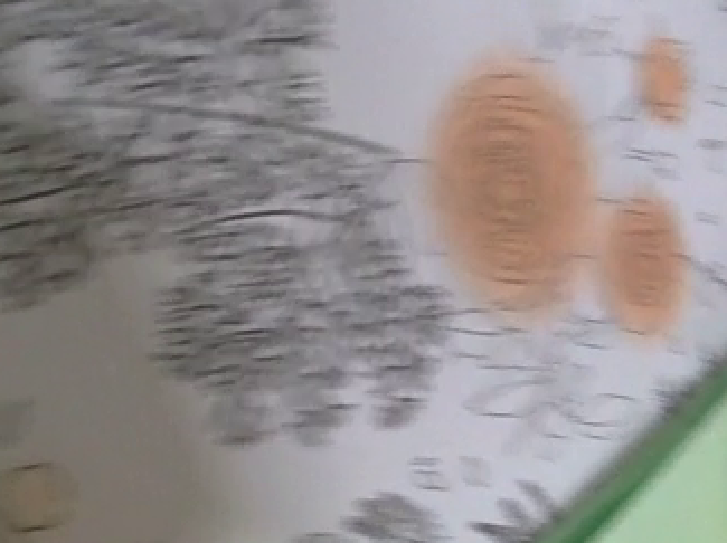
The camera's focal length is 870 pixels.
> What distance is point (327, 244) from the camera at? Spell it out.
one hundred twenty-one millimetres
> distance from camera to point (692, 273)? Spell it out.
one hundred eighty-eight millimetres
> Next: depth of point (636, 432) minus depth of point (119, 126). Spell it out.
seventy millimetres
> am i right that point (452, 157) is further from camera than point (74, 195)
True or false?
true
